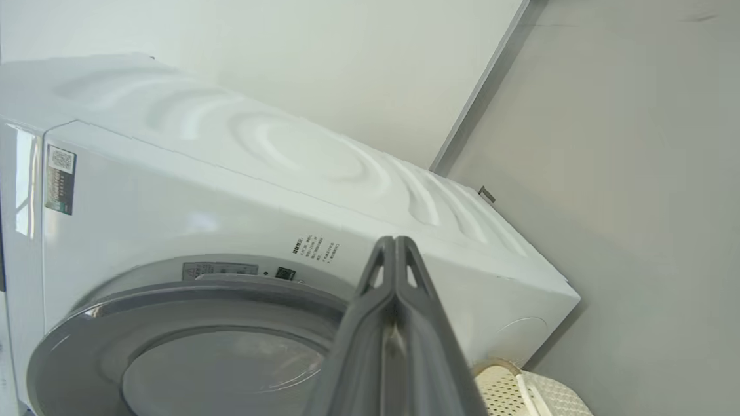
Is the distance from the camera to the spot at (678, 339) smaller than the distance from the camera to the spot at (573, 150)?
Yep
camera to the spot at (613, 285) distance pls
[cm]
Approximately 46.5 cm
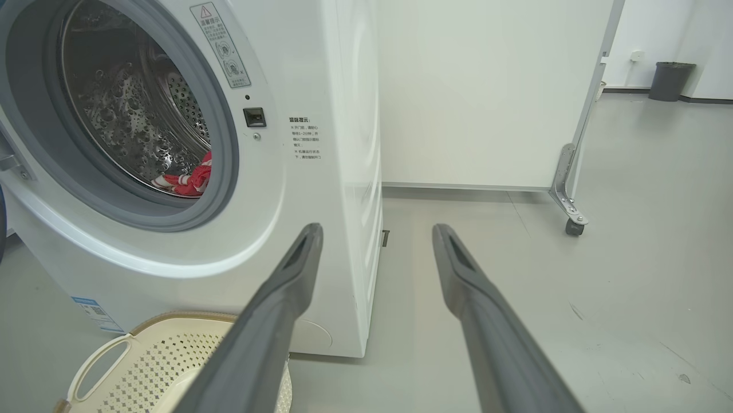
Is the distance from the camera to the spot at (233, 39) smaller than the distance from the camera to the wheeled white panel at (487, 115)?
Yep
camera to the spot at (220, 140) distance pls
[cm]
Approximately 33.4 cm
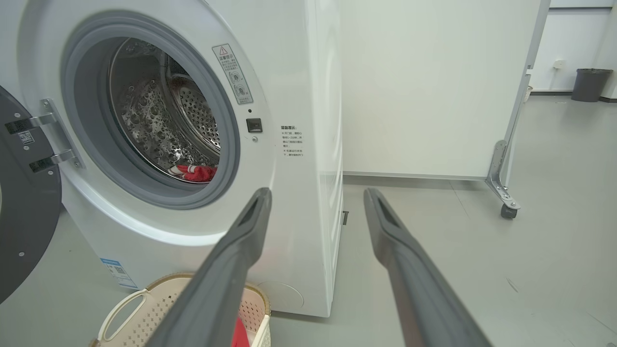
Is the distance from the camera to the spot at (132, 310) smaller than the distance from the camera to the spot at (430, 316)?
Nope
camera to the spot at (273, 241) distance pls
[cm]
Approximately 44.9 cm
